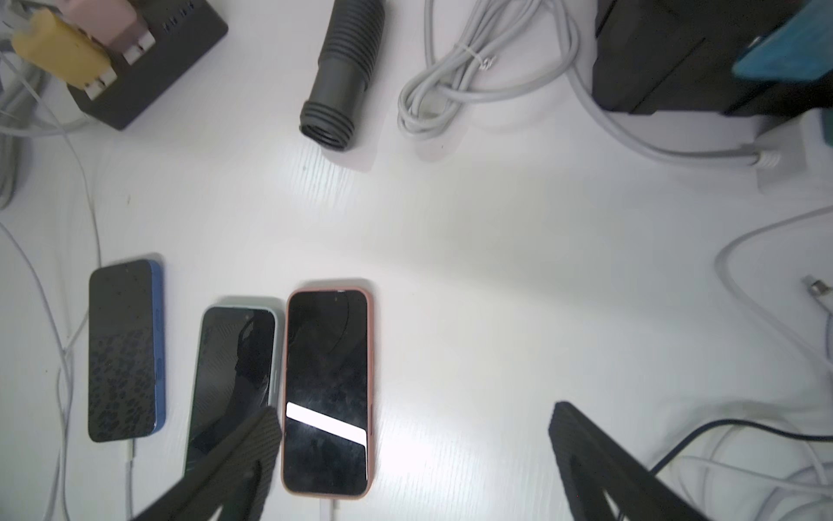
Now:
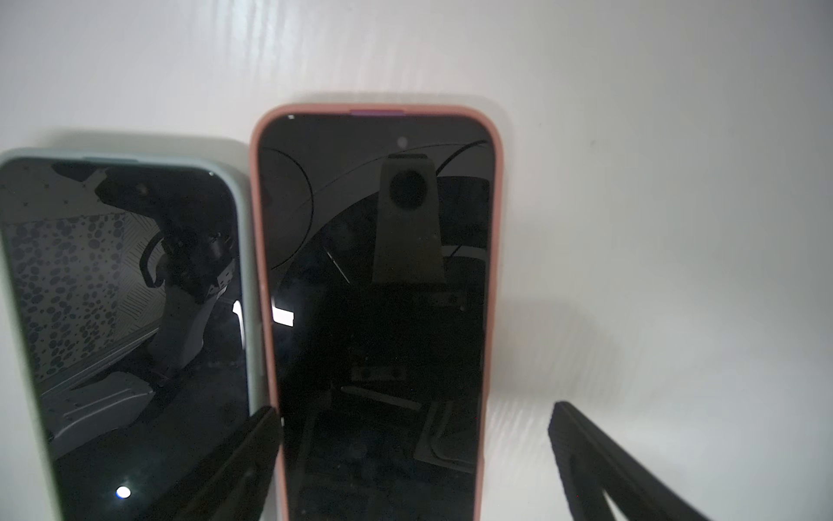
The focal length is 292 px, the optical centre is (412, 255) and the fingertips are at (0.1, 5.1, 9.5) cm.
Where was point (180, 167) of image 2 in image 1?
[259, 309]
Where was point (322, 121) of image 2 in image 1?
[310, 294]
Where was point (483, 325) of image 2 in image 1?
[365, 380]
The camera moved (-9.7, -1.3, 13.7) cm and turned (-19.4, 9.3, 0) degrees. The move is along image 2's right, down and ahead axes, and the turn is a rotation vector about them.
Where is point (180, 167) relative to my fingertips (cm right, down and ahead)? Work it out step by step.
Match in image 1: (259, 309)
Lens distortion: small, but non-square pixels can throw off triangulation
Depth by eye ≈ 8.4 cm
Right of the camera ≈ -6.7 cm
Down from the camera ≈ -2.3 cm
Offset = (right, down, depth) - fingertips = (-6.7, -2.3, 8.4) - (0.1, 5.1, 9.5) = (-6.8, -7.4, -1.1) cm
Between the fingers? no
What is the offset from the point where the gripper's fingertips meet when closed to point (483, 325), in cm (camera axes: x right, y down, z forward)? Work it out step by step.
Match in image 1: (365, 380)
Lens distortion: small
With the camera's turn undone = (365, 380) rotated by (19.4, -9.3, 0) degrees = (320, 277)
Disparity in x = 320 - 483 = -163 px
Pixels from centre = 320 - 412 = -92 px
Depth = (focal length × move right - pixels from centre × move ahead) / disparity = (292 × (-9.7) - (-92) × 13.7) / (-163) = (-2832.4 - (-1260.4)) / (-163) = -1572 / (-163) = 9.6 cm
Right of the camera = (x - centre x) × depth / focal length = (483 - 412) × 9.6 / 292 = 2.3 cm
Down from the camera = (y - centre y) × depth / focal length = (325 - 255) × 9.6 / 292 = 2.3 cm
Offset = (right, down, depth) - fingertips = (2.3, 2.3, 9.6) - (0.1, 5.1, 9.5) = (2.2, -2.8, 0.1) cm
Between the fingers? no
